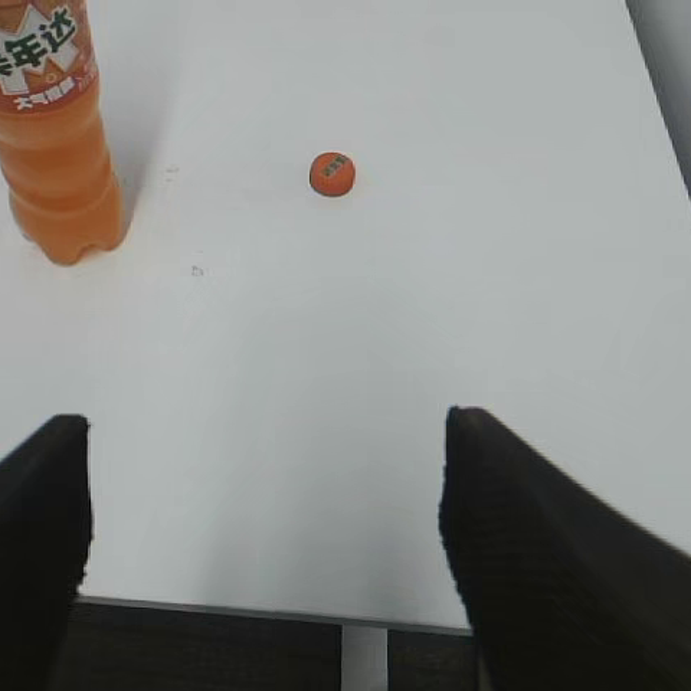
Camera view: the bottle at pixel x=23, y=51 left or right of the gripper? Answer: Left.
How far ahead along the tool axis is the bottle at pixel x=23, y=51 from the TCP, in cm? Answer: 22.0cm.
